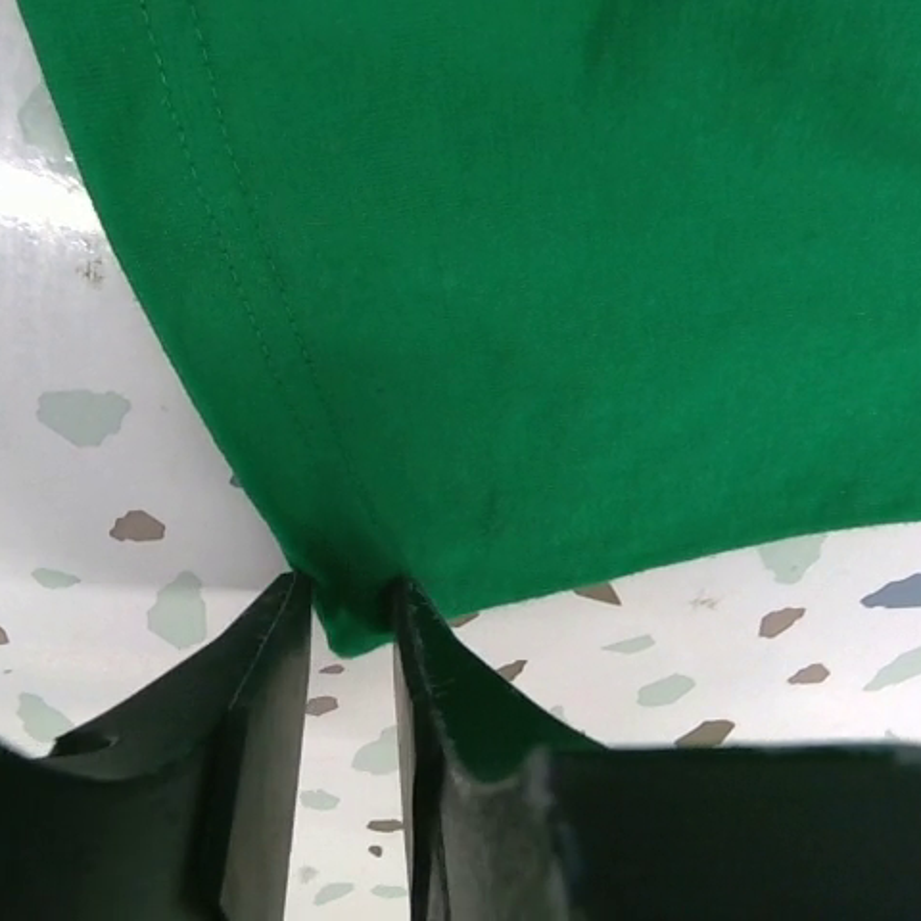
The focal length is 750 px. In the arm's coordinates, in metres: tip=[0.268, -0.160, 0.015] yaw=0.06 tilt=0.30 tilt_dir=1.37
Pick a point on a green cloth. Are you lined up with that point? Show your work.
Green cloth: pixel (538, 296)
Where the gripper would land: (348, 585)
Error right in the image ~ 0.032 m
Error up in the image ~ 0.059 m
Image right, in the arm's axes = (cos(yaw), sin(yaw)) = (cos(0.06), sin(0.06)) = (0.998, 0.060)
Image up, in the arm's axes = (-sin(yaw), cos(yaw)) = (-0.060, 0.998)
Move = error right * image right + error up * image up = 0.032 * (0.998, 0.060) + 0.059 * (-0.060, 0.998) = (0.028, 0.061) m
Goal = tip + move = (0.268, -0.160) + (0.028, 0.061) = (0.296, -0.099) m
Length of the move = sqrt(0.028**2 + 0.061**2) = 0.067 m
Lined up (within 0.02 m)? 0.067 >= 0.02, so no
